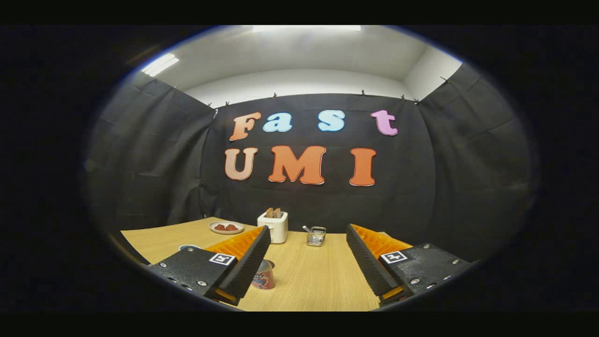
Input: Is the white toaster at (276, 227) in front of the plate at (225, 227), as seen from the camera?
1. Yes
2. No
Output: 1
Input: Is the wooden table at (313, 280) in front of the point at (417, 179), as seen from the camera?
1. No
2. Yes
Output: 2
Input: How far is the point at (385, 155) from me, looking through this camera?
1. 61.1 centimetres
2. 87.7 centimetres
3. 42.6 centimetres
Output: 2
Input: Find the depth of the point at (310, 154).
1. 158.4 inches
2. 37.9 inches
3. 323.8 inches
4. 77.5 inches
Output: 2
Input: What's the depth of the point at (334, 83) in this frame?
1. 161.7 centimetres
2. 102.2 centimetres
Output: 1
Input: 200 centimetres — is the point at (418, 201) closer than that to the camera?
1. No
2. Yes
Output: 2
